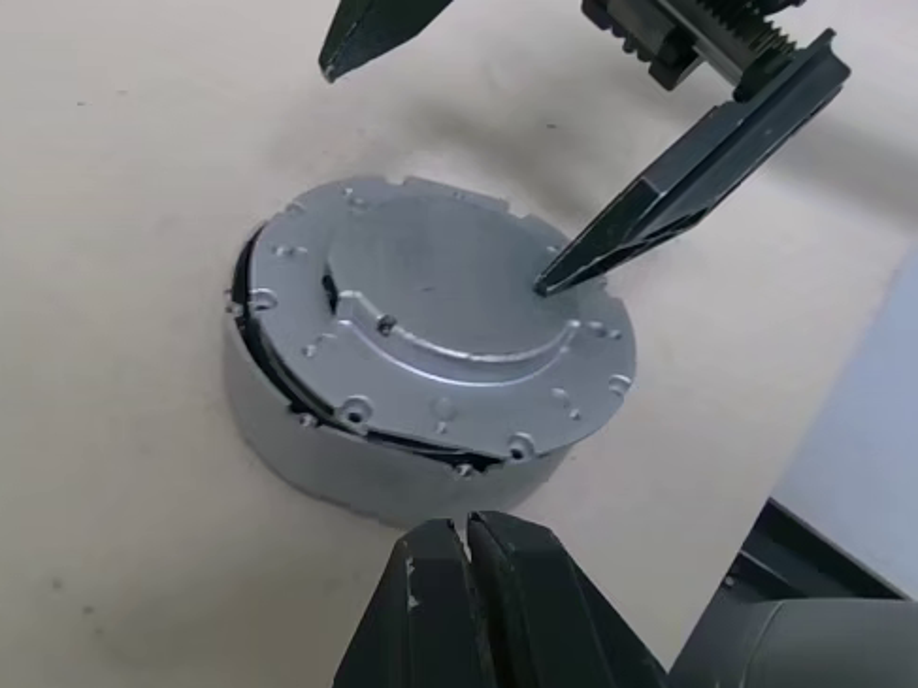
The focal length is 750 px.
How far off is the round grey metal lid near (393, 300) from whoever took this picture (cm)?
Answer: Somewhere near 15.8 cm.
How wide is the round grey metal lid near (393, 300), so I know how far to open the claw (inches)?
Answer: Something like 3.5 in.
